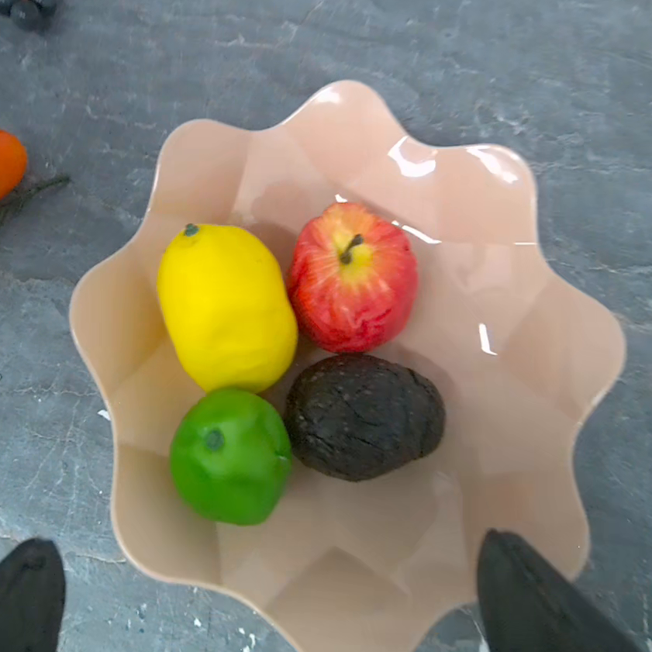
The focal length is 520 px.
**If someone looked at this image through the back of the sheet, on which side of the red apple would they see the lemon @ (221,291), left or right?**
right

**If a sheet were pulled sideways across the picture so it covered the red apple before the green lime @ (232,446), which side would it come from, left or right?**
right

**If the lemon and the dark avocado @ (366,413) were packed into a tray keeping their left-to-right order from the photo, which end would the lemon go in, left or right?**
left

